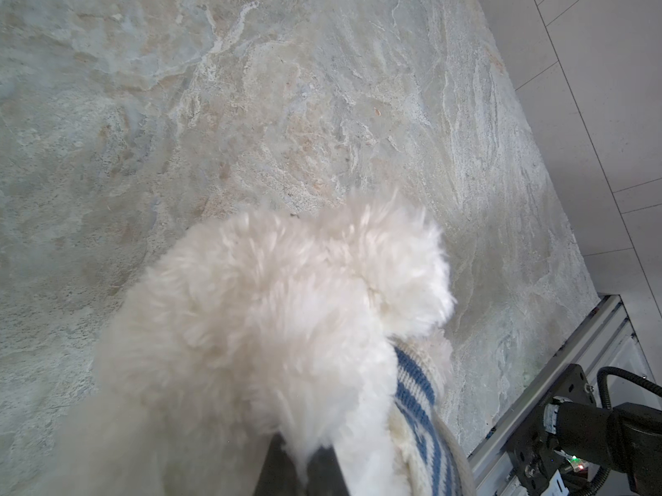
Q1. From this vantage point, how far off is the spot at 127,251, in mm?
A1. 206 mm

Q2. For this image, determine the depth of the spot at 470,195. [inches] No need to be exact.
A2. 17 in

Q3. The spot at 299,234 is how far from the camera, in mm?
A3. 89 mm

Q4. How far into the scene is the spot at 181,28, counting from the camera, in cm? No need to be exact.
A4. 27 cm

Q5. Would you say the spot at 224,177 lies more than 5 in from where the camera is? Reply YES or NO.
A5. YES

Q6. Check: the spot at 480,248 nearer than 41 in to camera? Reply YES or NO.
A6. YES

